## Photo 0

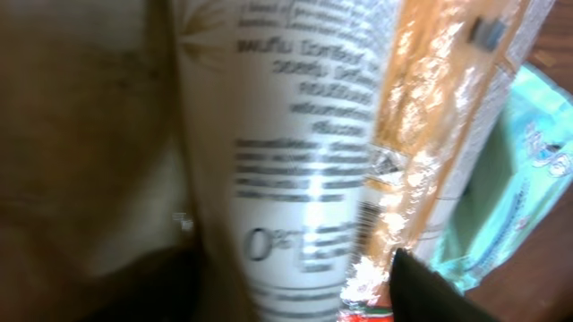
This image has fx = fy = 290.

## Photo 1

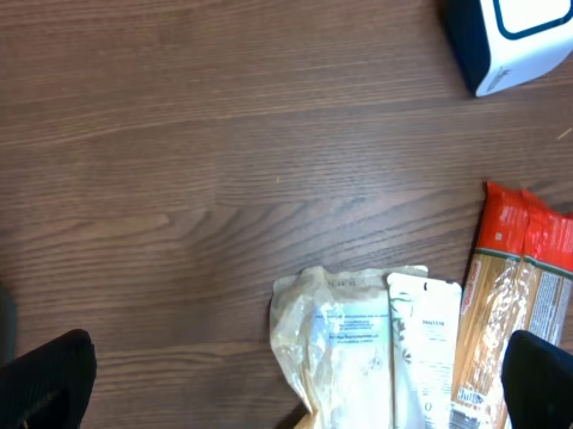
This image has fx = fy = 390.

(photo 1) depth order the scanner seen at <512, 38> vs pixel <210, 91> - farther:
pixel <210, 91>
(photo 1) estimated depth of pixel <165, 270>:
36.2 centimeters
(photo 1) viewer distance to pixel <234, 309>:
35.7 centimeters
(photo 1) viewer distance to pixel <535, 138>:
37.5 centimeters
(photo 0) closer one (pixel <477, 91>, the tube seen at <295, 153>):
the tube seen at <295, 153>
